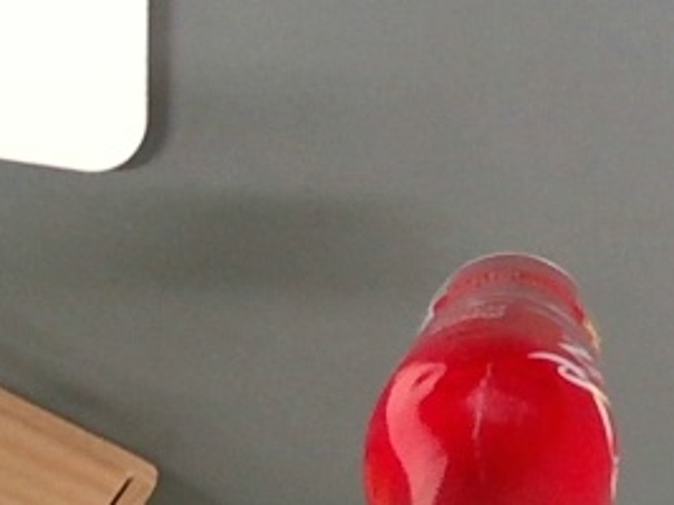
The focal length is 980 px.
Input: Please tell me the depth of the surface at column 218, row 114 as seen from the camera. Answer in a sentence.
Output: Relative to the camera, the surface at column 218, row 114 sits at a depth of 22.1 inches.
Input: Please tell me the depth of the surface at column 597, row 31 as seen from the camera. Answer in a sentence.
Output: Relative to the camera, the surface at column 597, row 31 sits at a depth of 19.9 inches.
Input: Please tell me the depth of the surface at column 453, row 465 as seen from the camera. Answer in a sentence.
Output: Relative to the camera, the surface at column 453, row 465 sits at a depth of 6.3 inches.
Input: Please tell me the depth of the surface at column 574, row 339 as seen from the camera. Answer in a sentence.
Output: Relative to the camera, the surface at column 574, row 339 sits at a depth of 8.0 inches.
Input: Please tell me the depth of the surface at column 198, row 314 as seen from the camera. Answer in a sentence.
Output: Relative to the camera, the surface at column 198, row 314 sits at a depth of 23.9 inches.
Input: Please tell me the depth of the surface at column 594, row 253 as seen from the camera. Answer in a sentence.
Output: Relative to the camera, the surface at column 594, row 253 sits at a depth of 21.6 inches.
